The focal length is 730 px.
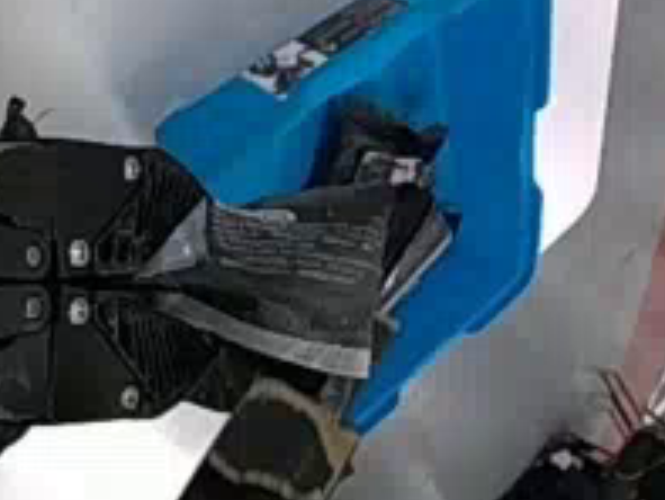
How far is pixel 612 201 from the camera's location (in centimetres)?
295.9

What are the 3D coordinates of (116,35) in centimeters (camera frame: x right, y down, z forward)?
(-9.2, -9.3, 34.0)

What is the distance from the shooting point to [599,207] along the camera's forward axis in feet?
9.499

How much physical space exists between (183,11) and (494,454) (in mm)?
3983

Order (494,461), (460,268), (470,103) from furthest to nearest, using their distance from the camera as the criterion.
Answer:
(494,461) → (460,268) → (470,103)

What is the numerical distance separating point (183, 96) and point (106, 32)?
0.169 feet

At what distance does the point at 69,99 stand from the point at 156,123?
0.146 feet

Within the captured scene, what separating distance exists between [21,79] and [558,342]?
3563mm

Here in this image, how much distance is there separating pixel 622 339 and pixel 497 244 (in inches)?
166.78

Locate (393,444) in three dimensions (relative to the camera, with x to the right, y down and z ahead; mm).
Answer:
(249, 780, 2899)

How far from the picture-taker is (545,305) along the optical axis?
312.4cm

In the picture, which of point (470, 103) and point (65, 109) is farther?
point (470, 103)

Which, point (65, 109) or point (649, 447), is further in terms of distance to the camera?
point (649, 447)

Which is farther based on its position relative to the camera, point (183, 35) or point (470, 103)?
point (470, 103)

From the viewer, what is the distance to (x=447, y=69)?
0.475 m

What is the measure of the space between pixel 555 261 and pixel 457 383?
0.646 metres

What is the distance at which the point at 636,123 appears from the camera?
8.738 feet

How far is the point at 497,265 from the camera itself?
606mm

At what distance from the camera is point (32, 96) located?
0.333m

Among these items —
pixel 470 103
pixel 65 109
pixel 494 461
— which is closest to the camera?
pixel 65 109

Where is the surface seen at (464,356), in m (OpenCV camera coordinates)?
(0.530, 0.426, 2.868)

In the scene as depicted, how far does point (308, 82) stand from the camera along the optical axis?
0.338m

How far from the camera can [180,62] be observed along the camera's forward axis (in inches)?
14.50
